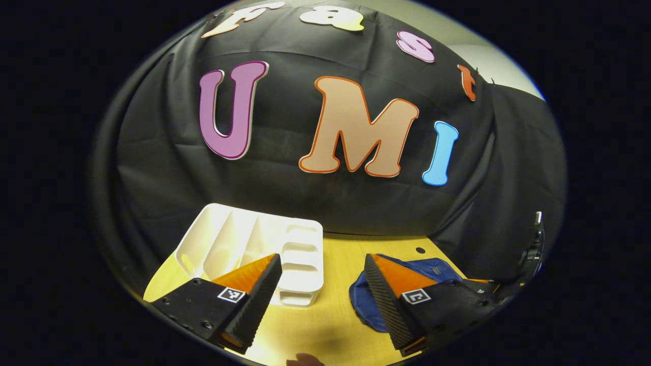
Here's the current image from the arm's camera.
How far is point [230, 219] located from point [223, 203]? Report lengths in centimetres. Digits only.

14.1

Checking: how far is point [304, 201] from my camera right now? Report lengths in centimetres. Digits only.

49.7

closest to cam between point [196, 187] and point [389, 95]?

point [389, 95]

